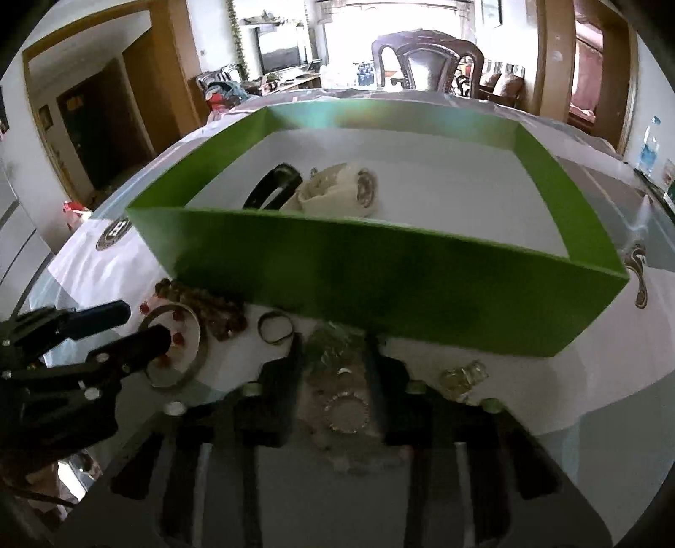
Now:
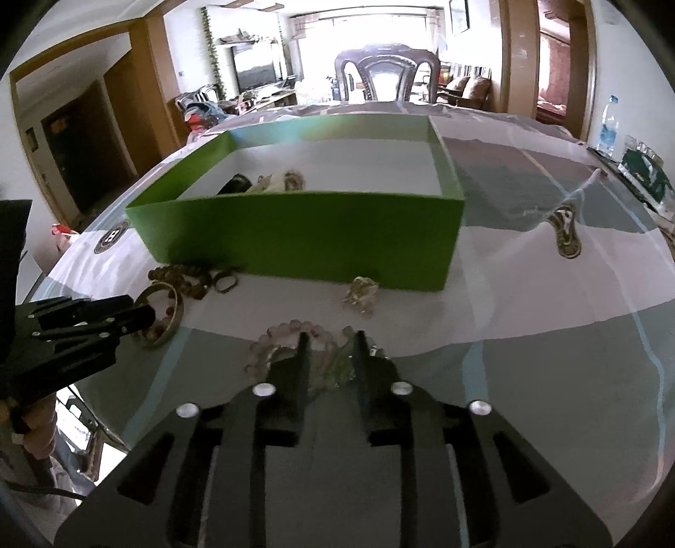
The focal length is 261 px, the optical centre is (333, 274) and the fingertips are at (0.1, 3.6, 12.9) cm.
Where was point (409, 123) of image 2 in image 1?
[487, 123]
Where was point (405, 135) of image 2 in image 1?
[481, 137]
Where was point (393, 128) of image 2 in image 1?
[464, 126]
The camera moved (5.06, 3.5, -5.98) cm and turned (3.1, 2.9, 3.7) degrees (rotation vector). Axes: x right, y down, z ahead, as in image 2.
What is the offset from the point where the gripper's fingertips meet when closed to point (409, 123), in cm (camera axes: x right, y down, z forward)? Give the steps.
In image 1: (487, 123)
Lens distortion: too large to triangulate
Depth by eye ≈ 26.3 cm
Right of the camera ≈ 9.0 cm
Down from the camera ≈ -18.0 cm
Offset = (right, down, depth) - fingertips = (9.0, -18.0, 26.3) - (0.1, 3.6, 12.9) = (8.9, -21.6, 13.4) cm
Between the fingers? no
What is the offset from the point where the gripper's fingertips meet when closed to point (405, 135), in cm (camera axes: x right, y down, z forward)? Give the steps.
In image 1: (481, 137)
Lens distortion: too large to triangulate
Depth by eye ≈ 27.5 cm
Right of the camera ≈ 8.6 cm
Down from the camera ≈ -16.8 cm
Offset = (right, down, depth) - fingertips = (8.6, -16.8, 27.5) - (0.1, 3.6, 12.9) = (8.5, -20.4, 14.6) cm
Between the fingers? no
